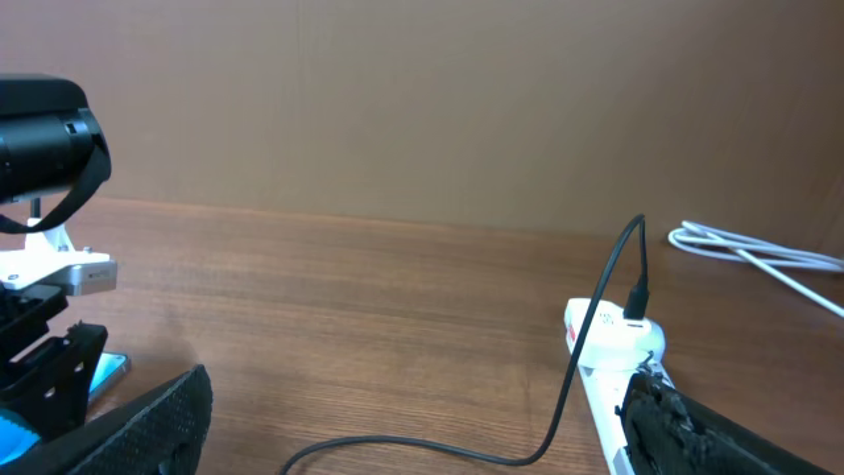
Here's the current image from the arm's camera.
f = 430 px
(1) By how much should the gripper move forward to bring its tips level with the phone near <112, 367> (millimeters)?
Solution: 187 mm
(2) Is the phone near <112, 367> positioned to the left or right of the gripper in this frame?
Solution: left
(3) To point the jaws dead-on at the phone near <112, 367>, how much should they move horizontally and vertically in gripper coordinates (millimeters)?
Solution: left: 242 mm, down: 161 mm
